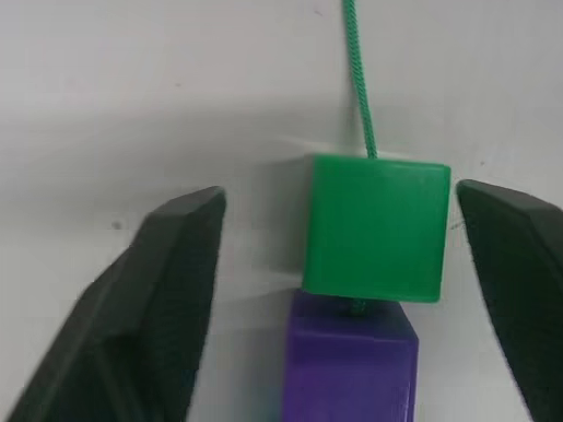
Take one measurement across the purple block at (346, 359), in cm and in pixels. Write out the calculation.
Real size ≈ 2.9 cm
Opposite edges: (286, 355), (416, 365)
Size in pixels = √((416 − 286)² + (365 − 355)²) = 130 px
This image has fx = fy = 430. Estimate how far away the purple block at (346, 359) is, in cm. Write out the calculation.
Depth = focal length × real size ÷ size in pixels = 430 × 2.9 ÷ 130 = 9.6 cm
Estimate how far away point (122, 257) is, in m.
0.068
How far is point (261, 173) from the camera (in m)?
0.124
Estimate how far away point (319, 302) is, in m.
0.109
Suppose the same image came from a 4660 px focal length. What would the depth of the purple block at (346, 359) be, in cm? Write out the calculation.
Depth = focal length × real size ÷ size in pixels = 4660 × 2.9 ÷ 130 = 104.0 cm
